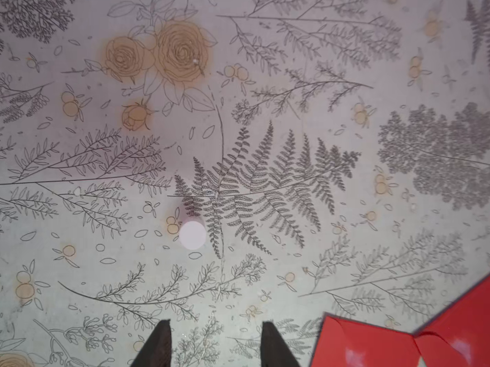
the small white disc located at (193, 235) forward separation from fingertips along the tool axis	71 millimeters.
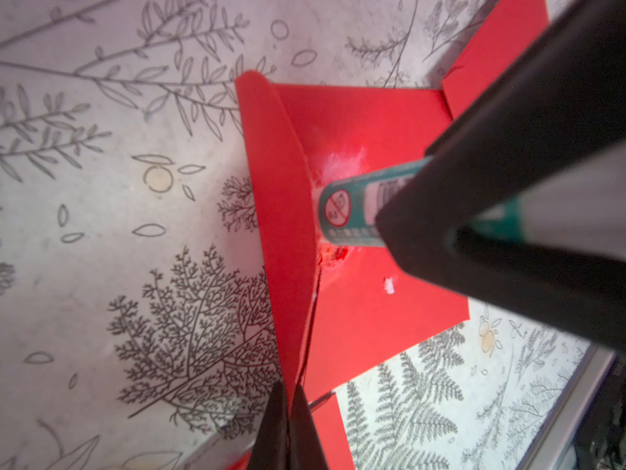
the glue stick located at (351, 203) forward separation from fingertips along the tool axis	7 millimeters.
